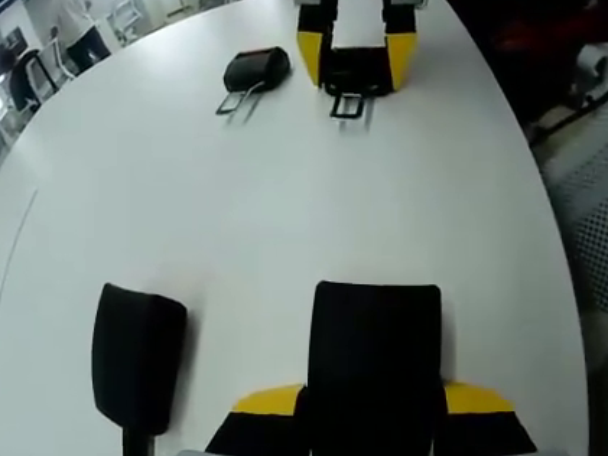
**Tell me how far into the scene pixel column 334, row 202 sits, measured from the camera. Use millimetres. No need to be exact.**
168 mm.

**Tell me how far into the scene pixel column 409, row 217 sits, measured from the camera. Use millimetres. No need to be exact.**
153 mm.

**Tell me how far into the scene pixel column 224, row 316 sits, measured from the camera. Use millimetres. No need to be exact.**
150 mm.

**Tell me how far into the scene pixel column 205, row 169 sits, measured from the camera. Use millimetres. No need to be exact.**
208 mm.

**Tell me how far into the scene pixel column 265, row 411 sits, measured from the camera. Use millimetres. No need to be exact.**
83 mm.

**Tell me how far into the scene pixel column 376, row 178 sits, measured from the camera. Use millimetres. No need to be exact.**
171 mm.

